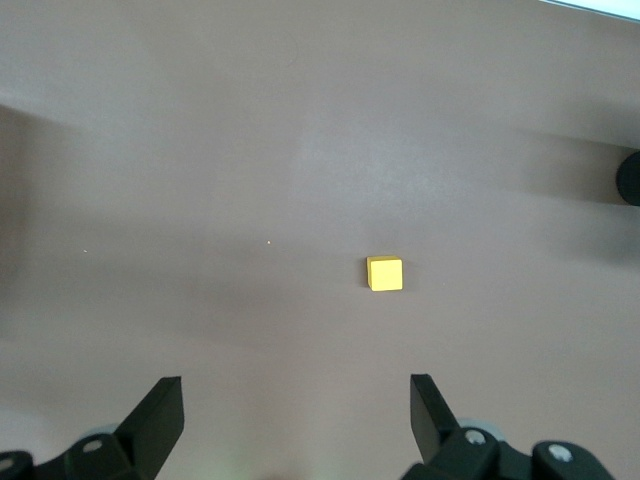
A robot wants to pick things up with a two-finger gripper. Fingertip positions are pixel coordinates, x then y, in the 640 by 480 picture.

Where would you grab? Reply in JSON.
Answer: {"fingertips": [[361, 271], [403, 270]]}

